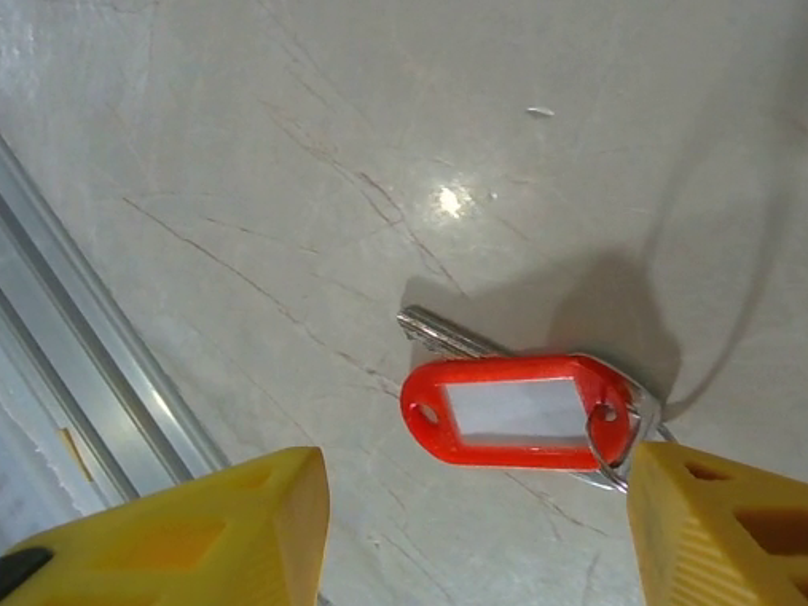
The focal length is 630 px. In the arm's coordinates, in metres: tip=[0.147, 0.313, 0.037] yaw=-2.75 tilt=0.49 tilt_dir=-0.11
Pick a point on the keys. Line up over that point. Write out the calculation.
Keys: pixel (512, 409)
Where the gripper would land: (537, 401)
Error right in the image ≈ -0.005 m
Error up in the image ≈ -0.002 m
Image right, in the arm's axes = (cos(yaw), sin(yaw)) = (cos(-2.75), sin(-2.75)) = (-0.924, -0.382)
Image up, in the arm's axes = (-sin(yaw), cos(yaw)) = (0.382, -0.924)
Move = error right × image right + error up × image up = -0.005 × (-0.924, -0.382) + (-0.002) × (0.382, -0.924) = (0.004, 0.004) m
New position = tip + move = (0.147, 0.313) + (0.004, 0.004) = (0.151, 0.317) m
Distance to move = √(0.004² + 0.004²) = 0.006 m
Already lined up (within 0.02 m)? 0.006 < 0.02, so yes
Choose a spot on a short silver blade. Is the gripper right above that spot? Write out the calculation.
Short silver blade: pixel (440, 329)
Where the gripper would land: (537, 401)
Error right in the image ≈ -0.020 m
Error up in the image ≈ 0.011 m
Image right, in the arm's axes = (cos(yaw), sin(yaw)) = (cos(-2.75), sin(-2.75)) = (-0.924, -0.382)
Image up, in the arm's axes = (-sin(yaw), cos(yaw)) = (0.382, -0.924)
Move = error right × image right + error up × image up = -0.020 × (-0.924, -0.382) + 0.011 × (0.382, -0.924) = (0.023, -0.003) m
New position = tip + move = (0.147, 0.313) + (0.023, -0.003) = (0.170, 0.310) m
Distance to move = √(0.023² + (-0.003)²) = 0.023 m
Lined up (within 0.02 m)? 0.023 ≥ 0.02, so no
